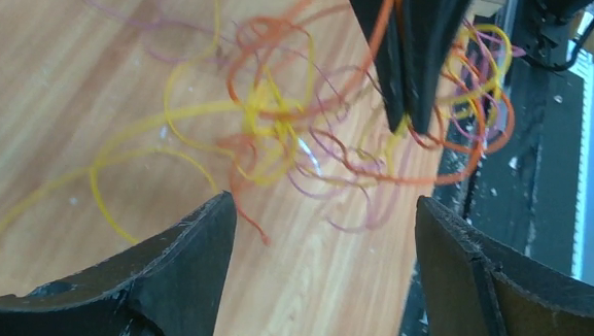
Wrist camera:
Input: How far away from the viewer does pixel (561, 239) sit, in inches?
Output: 15.6
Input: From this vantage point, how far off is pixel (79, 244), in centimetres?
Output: 27.5
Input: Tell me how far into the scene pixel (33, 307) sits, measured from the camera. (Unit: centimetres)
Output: 5.9
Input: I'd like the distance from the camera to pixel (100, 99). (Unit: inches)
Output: 11.9
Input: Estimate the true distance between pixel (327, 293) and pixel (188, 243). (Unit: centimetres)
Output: 22.9
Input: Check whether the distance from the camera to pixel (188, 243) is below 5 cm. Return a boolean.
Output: false
